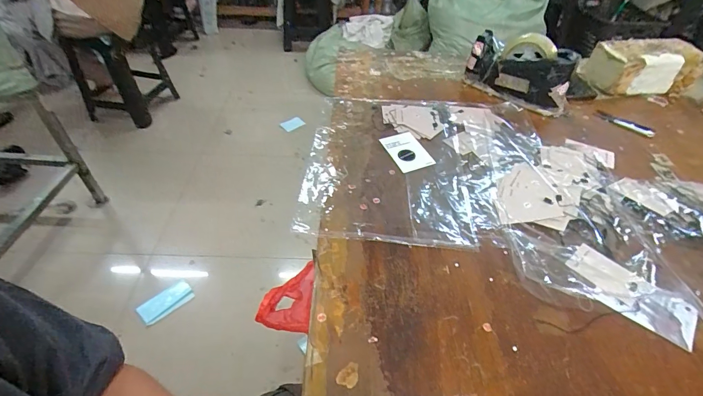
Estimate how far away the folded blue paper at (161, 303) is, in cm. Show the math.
Edges: (140, 318), (190, 286)
Real size ≈ 19.8 cm
Size in pixels = √((190 - 140)² + (318 - 286)²) = 59 px
Focal length ≈ 370 px
Depth = focal length · real size / size in pixels = 370 · 19.8 / 59 = 124.2 cm
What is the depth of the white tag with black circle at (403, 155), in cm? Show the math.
Edges: (378, 139), (435, 163)
Real size ≈ 10.6 cm
Size in pixels = √((435 - 378)² + (163 - 139)²) = 62 px
Depth = focal length · real size / size in pixels = 370 · 10.6 / 62 = 63.3 cm
